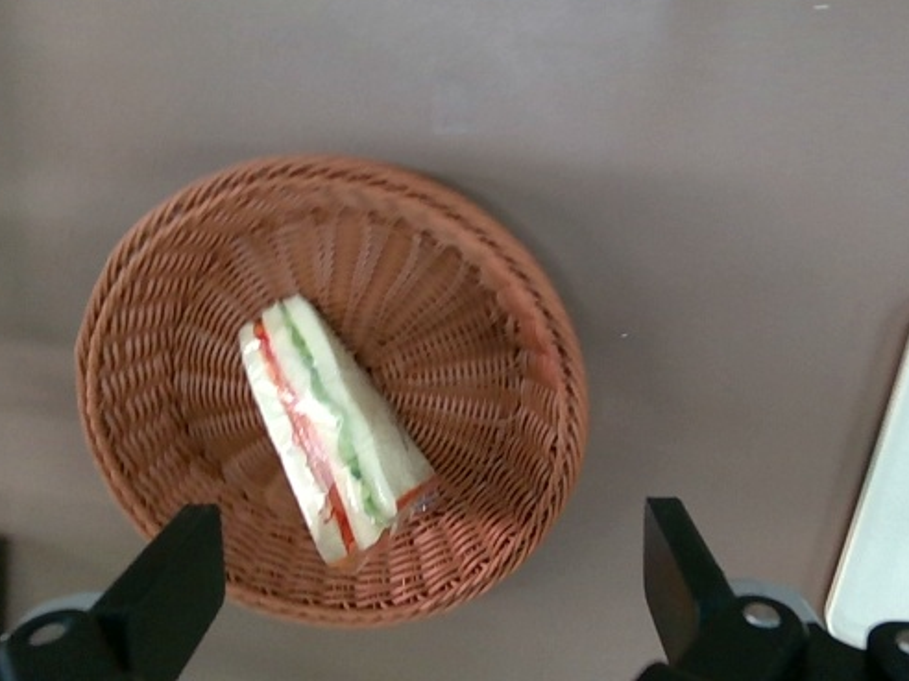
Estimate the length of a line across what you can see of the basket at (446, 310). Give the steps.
Actual size ≈ 29.6 cm
Opposite edges: (124, 236), (542, 538)
Size in pixels = √((542 - 124)² + (538 - 236)²) = 516 px
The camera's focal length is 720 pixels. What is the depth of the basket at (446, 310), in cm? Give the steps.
Depth = focal length × actual size / size in pixels = 720 × 29.6 / 516 = 41.3 cm
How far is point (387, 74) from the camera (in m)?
0.426
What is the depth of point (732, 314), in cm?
45.0
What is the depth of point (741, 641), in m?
0.097
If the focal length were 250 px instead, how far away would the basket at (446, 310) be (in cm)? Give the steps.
Depth = focal length × actual size / size in pixels = 250 × 29.6 / 516 = 14.3 cm
